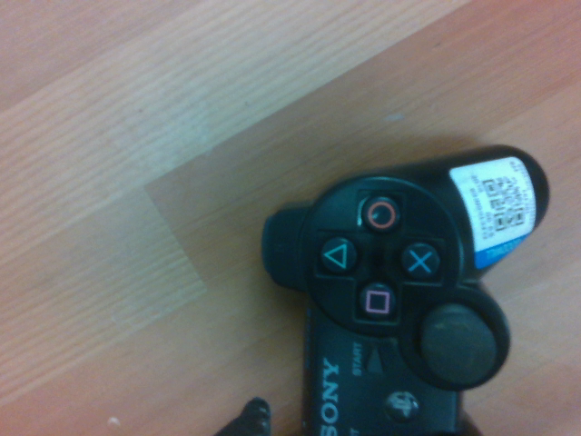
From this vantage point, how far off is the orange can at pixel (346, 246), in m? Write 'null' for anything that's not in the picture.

null

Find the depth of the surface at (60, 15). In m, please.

0.189 meters.

